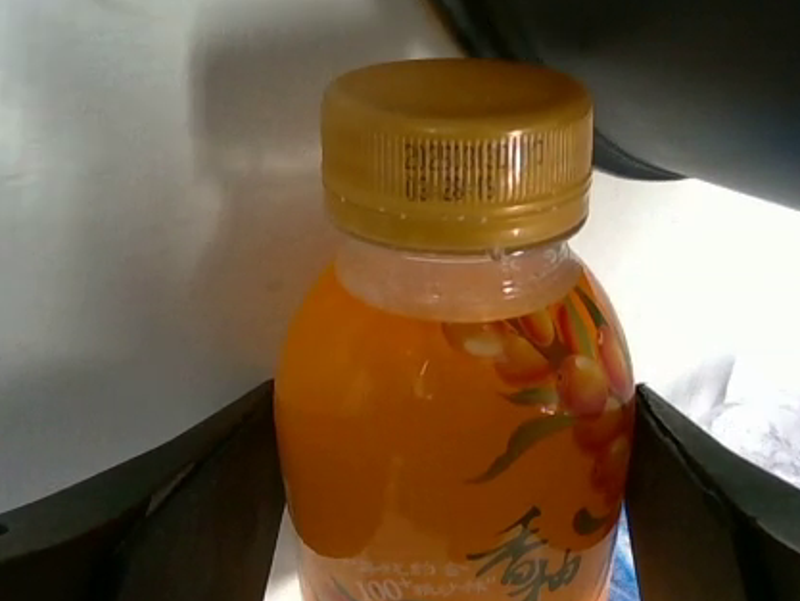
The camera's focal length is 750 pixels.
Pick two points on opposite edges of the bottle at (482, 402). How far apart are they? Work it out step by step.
True size ≈ 5.6 cm
Endpoints: (276, 419), (632, 391)
Size in pixels = √((632 - 276)² + (419 - 391)²) = 357 px
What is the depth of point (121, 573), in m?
0.078
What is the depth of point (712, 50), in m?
0.102
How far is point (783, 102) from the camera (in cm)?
10.2
